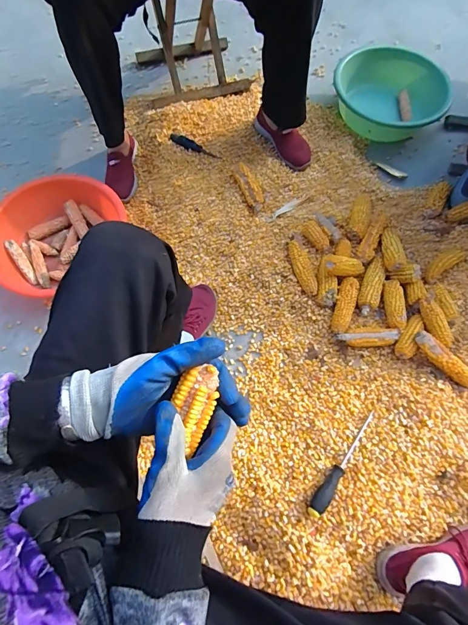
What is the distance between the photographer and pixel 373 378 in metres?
0.825

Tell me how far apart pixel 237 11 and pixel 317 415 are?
1.543 m

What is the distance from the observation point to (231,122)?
111.7cm

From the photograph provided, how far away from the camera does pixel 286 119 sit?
38.90 inches

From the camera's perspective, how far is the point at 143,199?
100.6 cm

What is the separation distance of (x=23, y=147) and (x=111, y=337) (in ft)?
3.390

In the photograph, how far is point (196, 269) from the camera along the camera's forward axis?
93.9cm

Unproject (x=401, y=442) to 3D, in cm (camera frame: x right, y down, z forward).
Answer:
(34.8, 27.1, 73.8)

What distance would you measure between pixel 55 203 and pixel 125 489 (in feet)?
2.660

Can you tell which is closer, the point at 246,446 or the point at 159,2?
the point at 246,446

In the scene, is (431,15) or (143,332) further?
(431,15)

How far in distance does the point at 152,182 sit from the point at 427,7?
126.4 cm

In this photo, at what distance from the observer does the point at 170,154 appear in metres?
1.023

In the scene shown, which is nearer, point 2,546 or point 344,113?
point 2,546

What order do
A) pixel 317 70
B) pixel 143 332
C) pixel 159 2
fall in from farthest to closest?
pixel 317 70, pixel 159 2, pixel 143 332

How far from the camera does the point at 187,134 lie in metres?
1.081

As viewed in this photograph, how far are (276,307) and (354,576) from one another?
1.878ft

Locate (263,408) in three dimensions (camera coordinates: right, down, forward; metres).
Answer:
(0.067, 0.219, 0.807)

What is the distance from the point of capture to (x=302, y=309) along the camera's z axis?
880 millimetres

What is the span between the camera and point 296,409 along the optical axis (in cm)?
80.2

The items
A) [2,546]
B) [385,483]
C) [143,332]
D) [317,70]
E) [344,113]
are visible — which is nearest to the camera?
[2,546]

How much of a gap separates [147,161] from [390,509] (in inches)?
41.68

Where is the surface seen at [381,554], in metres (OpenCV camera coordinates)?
(0.287, 0.470, 0.690)
